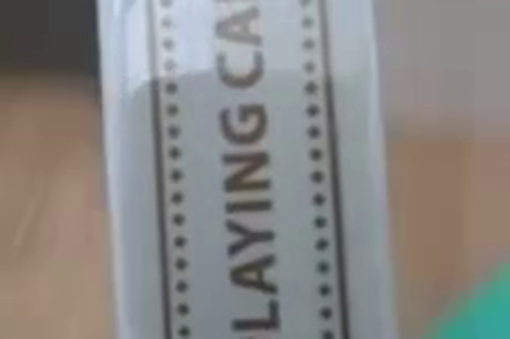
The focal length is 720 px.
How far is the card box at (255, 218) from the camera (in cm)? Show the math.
Actual size ≈ 2.1 cm
Opposite edges: (112, 226), (387, 212)
Size in pixels = √((387 − 112)² + (226 − 212)²) = 275 px
Distance = focal length × actual size / size in pixels = 720 × 2.1 / 275 = 5.5 cm
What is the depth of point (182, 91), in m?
0.054
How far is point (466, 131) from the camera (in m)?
0.281
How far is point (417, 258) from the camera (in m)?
0.260
